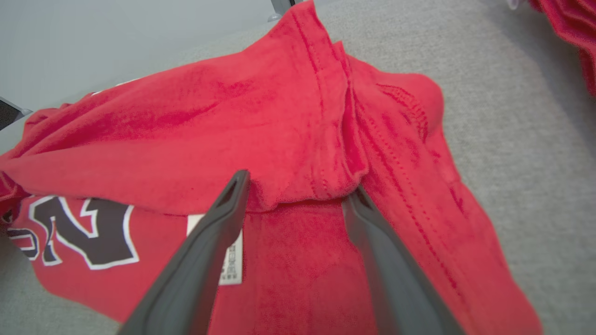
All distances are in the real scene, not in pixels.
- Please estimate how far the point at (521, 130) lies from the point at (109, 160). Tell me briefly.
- That's roughly 20.9 cm.
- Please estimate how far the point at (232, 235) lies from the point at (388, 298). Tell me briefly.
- That's roughly 5.4 cm.
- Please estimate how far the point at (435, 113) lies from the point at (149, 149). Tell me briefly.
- That's roughly 15.4 cm.
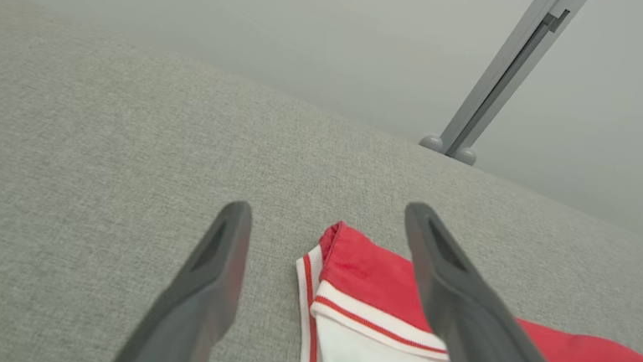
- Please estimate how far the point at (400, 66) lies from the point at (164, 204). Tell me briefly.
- That's roughly 51.2 cm.
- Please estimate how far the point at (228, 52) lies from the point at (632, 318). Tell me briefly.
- That's roughly 64.0 cm.
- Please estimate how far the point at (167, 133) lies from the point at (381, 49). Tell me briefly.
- That's roughly 44.6 cm.
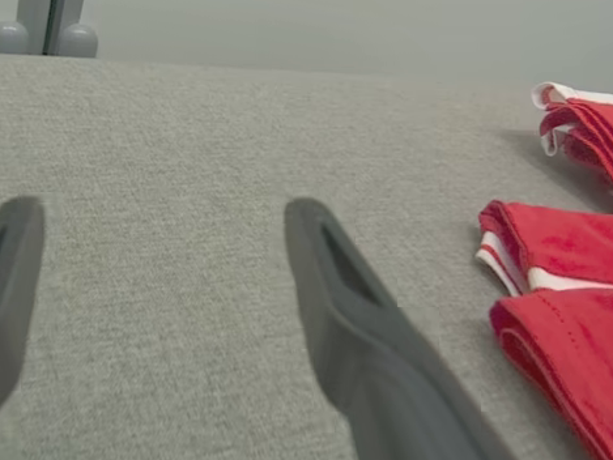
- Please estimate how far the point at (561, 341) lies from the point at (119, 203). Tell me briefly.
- That's roughly 16.0 cm.
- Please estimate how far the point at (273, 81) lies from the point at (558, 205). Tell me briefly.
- That's roughly 17.1 cm.
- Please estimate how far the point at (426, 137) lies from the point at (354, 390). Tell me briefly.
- That's roughly 31.2 cm.
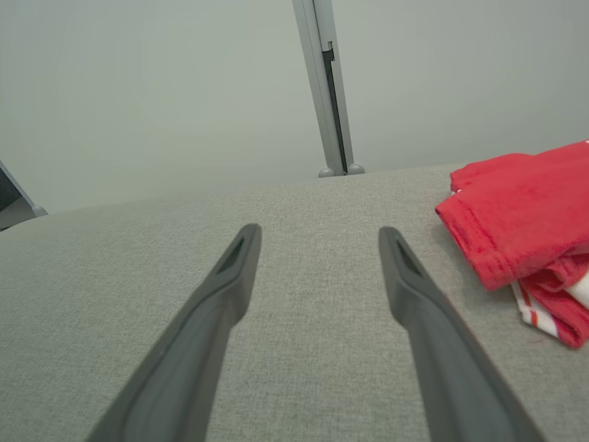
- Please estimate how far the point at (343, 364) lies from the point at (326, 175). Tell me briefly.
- That's roughly 57.7 cm.
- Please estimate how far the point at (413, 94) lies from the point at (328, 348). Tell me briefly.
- That's roughly 55.8 cm.
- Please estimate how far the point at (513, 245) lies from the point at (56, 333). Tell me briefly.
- That's roughly 36.3 cm.
